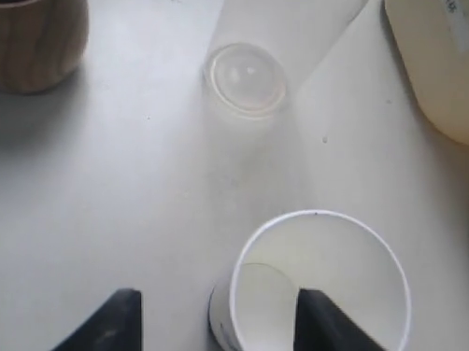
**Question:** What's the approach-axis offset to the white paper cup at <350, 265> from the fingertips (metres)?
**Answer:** 0.082 m or so.

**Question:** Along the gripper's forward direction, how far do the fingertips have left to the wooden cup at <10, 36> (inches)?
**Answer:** 4.6 in along the approach axis.

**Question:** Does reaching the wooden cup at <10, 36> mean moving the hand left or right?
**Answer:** Going by the photo, left.

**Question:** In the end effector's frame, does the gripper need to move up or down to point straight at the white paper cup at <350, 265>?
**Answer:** It's down in the gripper's frame.

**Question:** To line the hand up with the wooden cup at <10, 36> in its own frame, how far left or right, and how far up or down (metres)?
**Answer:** The gripper should go 0.092 m left and 0.067 m up.

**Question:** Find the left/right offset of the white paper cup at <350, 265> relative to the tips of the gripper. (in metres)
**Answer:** About 0.059 m right, I think.

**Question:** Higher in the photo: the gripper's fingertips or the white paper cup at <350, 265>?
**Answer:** The white paper cup at <350, 265> is higher in the photo.

